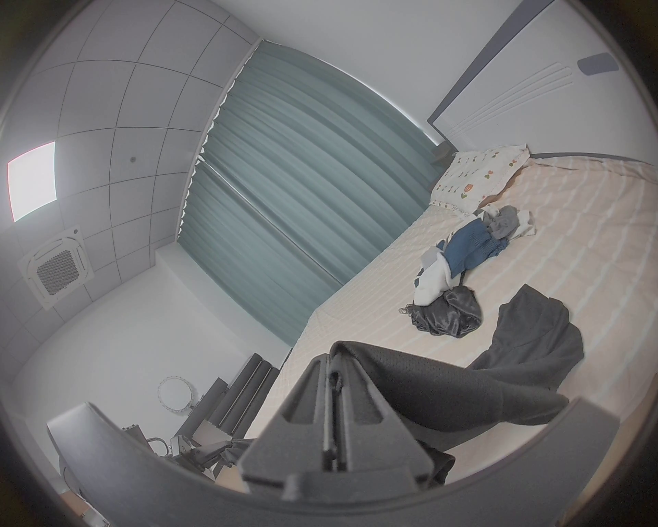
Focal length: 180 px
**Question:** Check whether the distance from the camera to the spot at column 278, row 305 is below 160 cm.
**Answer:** Nope

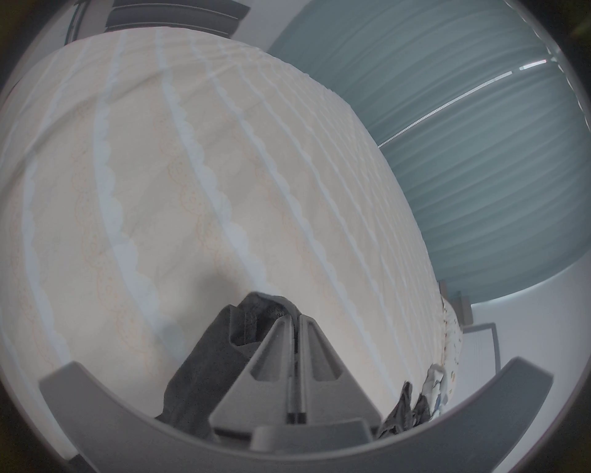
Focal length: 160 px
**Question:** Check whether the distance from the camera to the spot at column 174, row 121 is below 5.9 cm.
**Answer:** Nope

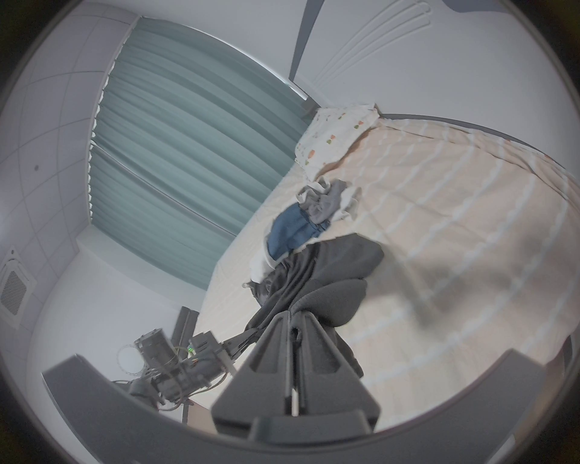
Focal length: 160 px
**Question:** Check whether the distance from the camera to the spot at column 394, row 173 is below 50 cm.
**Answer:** Yep

